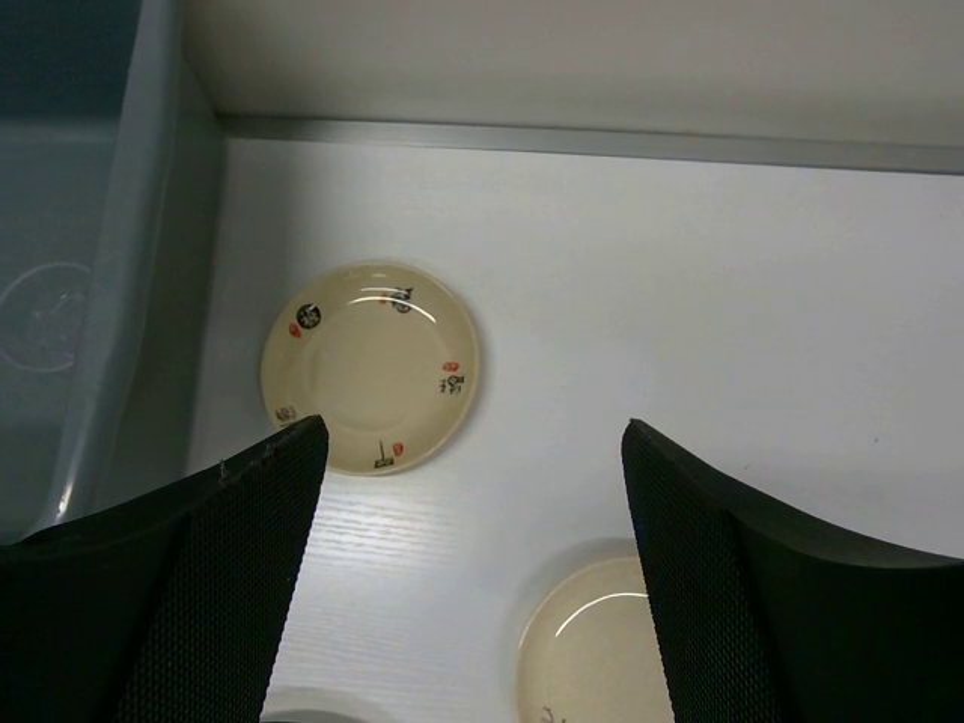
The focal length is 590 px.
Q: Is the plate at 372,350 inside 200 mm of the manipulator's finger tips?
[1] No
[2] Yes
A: [1] No
